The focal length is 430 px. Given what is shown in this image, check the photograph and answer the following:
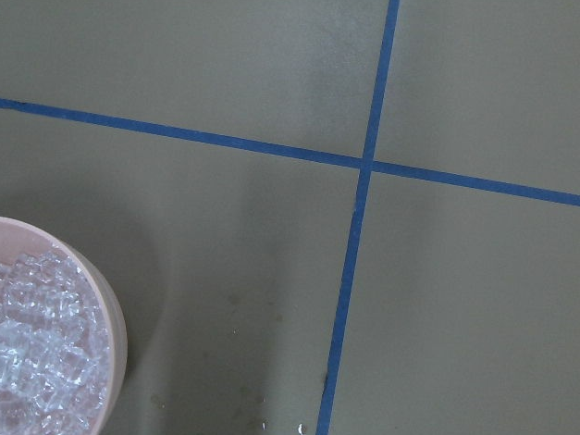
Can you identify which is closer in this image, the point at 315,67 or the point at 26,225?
the point at 26,225

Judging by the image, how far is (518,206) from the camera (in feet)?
1.255

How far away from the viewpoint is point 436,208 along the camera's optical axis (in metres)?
0.385

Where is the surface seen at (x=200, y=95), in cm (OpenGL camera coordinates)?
(-8.5, 11.6, -40.7)

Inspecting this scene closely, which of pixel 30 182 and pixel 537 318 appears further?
pixel 30 182

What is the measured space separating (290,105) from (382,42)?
10.8 cm

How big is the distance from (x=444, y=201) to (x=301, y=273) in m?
0.145

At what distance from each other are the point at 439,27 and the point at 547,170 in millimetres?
168

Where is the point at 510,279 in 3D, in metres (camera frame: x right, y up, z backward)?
(0.193, -0.055, -0.374)

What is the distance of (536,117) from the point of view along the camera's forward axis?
39.3 cm

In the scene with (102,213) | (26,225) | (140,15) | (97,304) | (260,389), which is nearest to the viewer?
(26,225)

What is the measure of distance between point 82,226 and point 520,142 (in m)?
0.408

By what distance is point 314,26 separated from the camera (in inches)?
16.25

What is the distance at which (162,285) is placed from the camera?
38.3 cm

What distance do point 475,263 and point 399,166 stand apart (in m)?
0.109

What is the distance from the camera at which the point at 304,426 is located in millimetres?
363

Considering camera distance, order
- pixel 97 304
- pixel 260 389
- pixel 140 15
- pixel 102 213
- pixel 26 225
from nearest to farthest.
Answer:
pixel 26 225 < pixel 97 304 < pixel 260 389 < pixel 102 213 < pixel 140 15

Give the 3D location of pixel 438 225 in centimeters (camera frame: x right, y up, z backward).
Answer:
(13.3, -0.7, -38.3)

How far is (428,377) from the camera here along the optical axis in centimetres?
36.5

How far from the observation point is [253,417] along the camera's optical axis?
0.365 meters

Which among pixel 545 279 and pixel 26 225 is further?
pixel 545 279

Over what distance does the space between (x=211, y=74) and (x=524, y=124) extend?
29.7 cm

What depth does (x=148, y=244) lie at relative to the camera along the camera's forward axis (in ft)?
1.274
